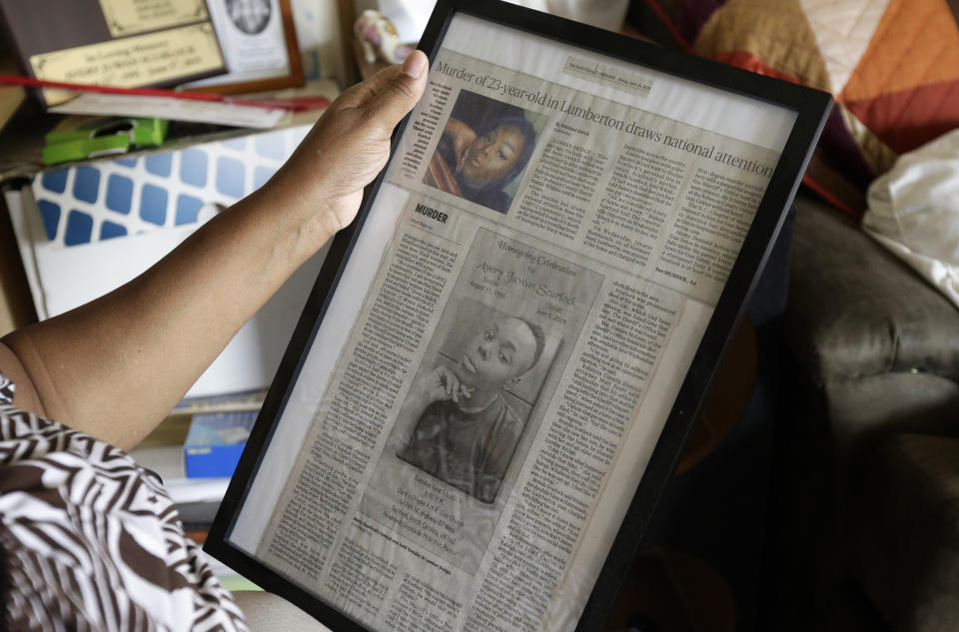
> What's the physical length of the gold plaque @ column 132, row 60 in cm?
Maybe 18.0 centimeters.
